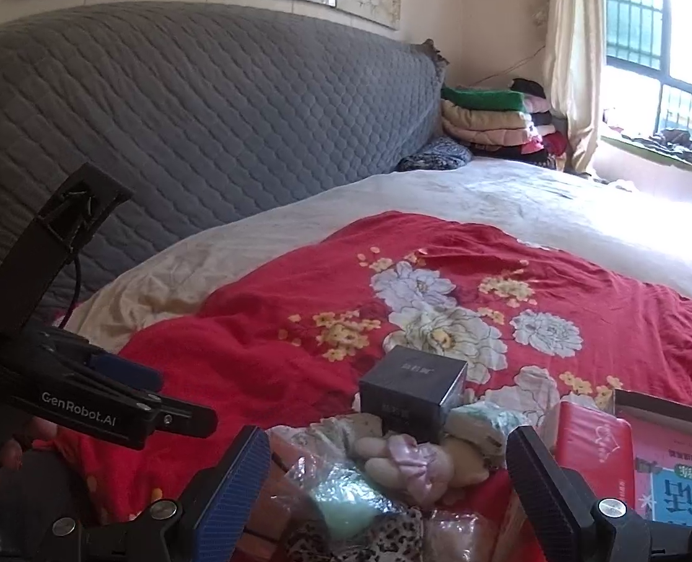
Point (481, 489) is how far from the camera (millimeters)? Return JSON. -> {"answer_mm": 262}
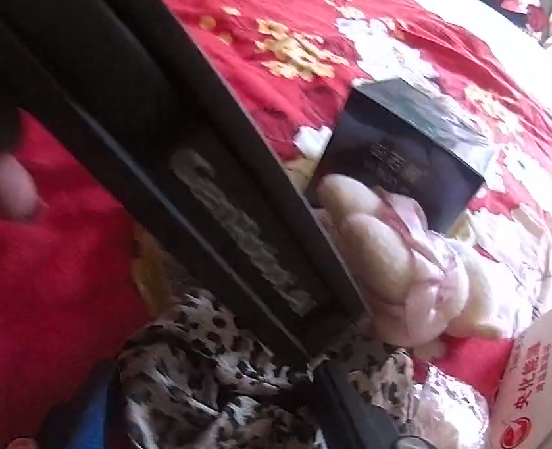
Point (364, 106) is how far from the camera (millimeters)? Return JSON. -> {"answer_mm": 177}
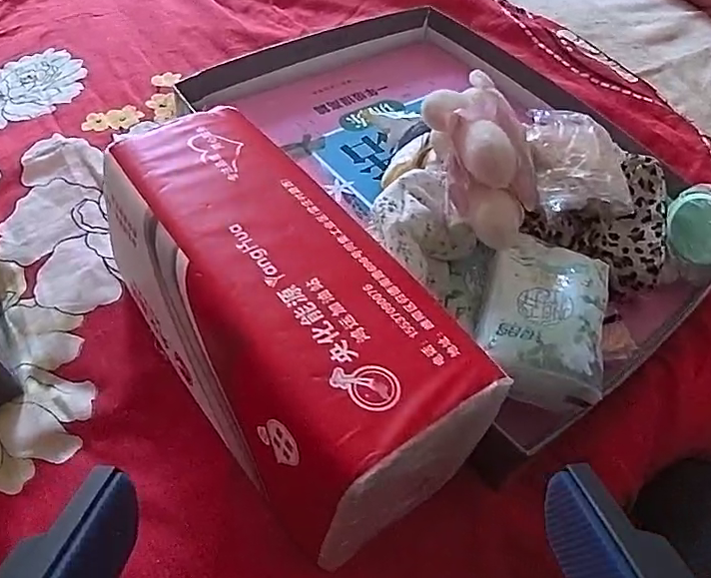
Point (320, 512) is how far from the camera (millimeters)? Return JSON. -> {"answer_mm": 187}
